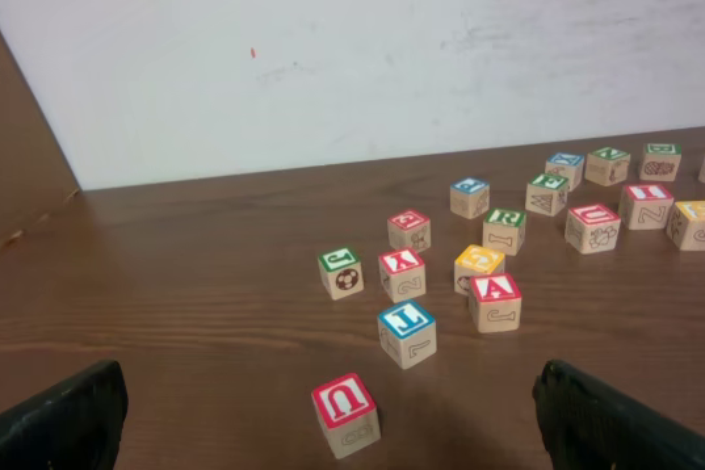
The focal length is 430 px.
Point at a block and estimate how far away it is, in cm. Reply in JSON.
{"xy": [343, 403], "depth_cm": 24.6}
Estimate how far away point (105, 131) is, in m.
0.652
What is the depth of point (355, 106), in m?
0.581
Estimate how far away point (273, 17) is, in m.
0.537
